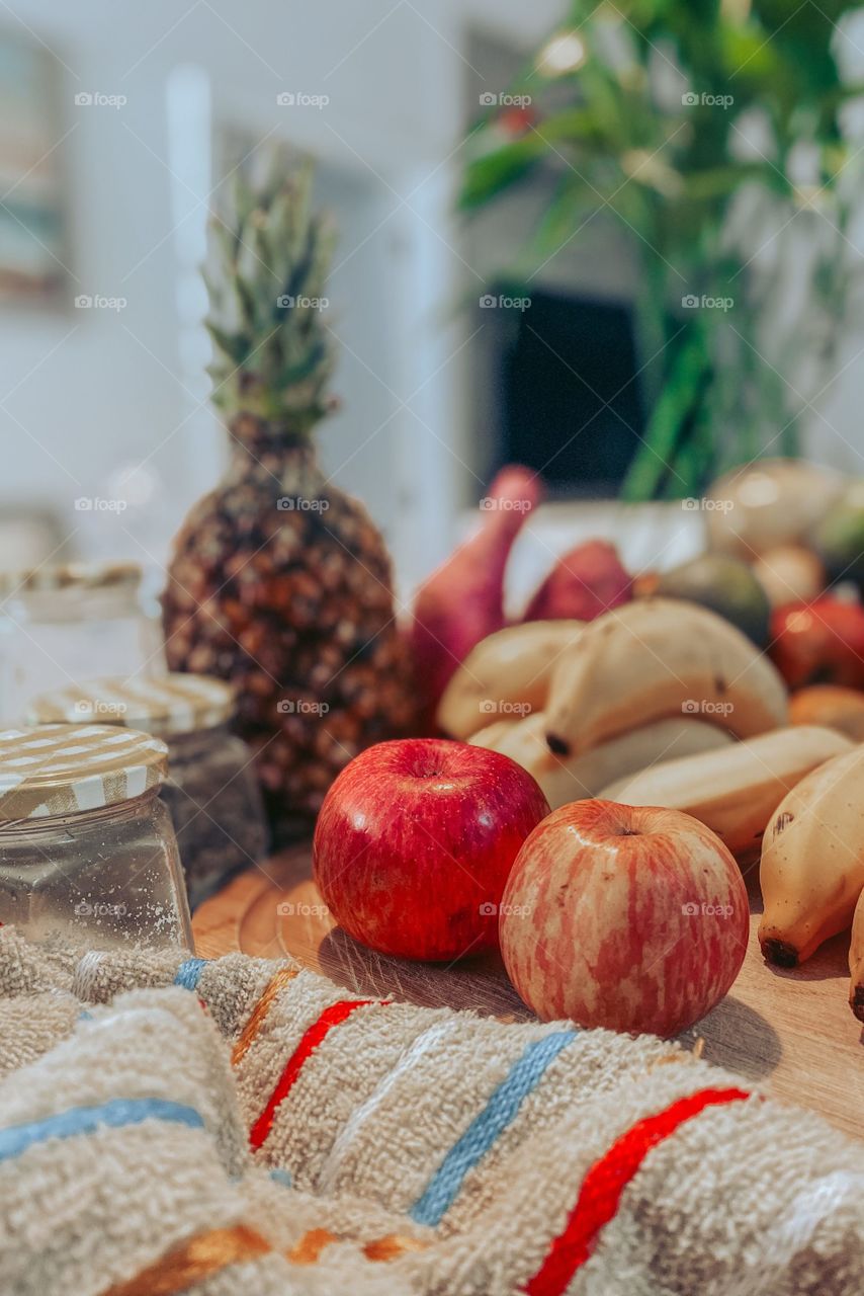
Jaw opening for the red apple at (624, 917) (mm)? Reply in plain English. Side to side, the width of the red apple at (624, 917) is about 71 mm.
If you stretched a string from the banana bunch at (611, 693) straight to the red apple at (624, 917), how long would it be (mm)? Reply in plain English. The actual distance between the banana bunch at (611, 693) and the red apple at (624, 917) is close to 140 mm.
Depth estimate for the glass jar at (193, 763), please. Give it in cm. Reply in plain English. The glass jar at (193, 763) is at a depth of 55.1 cm.
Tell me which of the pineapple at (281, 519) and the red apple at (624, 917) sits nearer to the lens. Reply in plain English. Weighing the pineapple at (281, 519) against the red apple at (624, 917) for camera distance, the nearer is the red apple.
